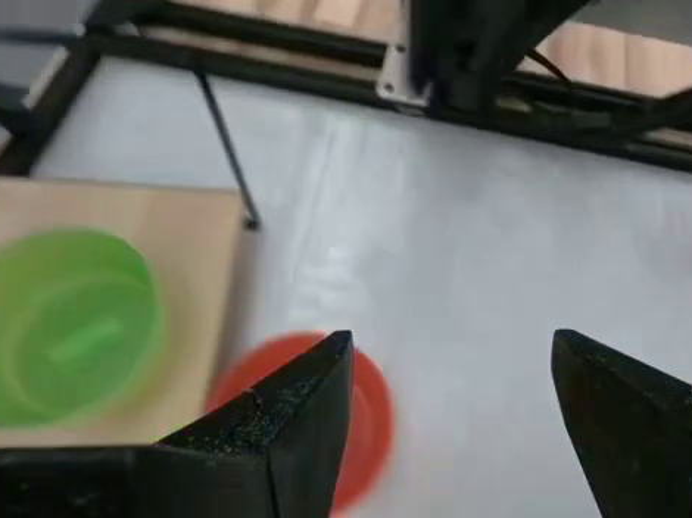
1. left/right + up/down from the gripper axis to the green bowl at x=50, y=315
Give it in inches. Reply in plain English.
It's 9.6 inches to the left and 3.0 inches down.
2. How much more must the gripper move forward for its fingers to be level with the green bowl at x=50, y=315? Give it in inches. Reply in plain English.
Roughly 7.1 inches ahead of the tips.
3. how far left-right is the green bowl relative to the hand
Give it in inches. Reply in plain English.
9.6 inches to the left.
